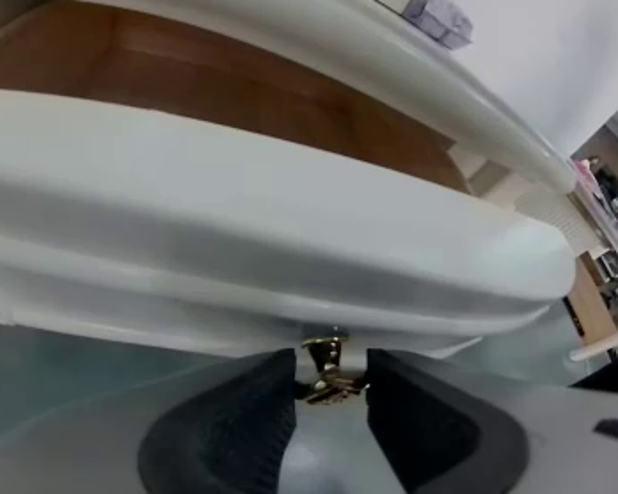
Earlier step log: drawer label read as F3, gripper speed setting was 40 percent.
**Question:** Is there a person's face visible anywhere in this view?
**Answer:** No, there is no face visible.

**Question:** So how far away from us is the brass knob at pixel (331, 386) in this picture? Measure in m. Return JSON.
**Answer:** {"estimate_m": 0.096}

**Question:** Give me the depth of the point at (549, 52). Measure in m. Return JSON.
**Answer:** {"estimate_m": 0.468}

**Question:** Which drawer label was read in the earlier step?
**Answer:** The drawer label was read as F3.

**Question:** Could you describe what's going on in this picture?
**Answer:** A gripper with two dark fingers is closing around a shiny gold-coloured knob on the front of a white piece of furniture. Above the white front there is an opening with a brown wooden surface inside, and some cluttered items are visible off to the right.

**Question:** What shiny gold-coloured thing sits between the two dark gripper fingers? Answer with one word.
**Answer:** Knob

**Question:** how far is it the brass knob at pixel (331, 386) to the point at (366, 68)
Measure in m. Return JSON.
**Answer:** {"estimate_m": 0.122}

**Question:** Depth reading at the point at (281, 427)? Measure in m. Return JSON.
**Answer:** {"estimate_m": 0.091}

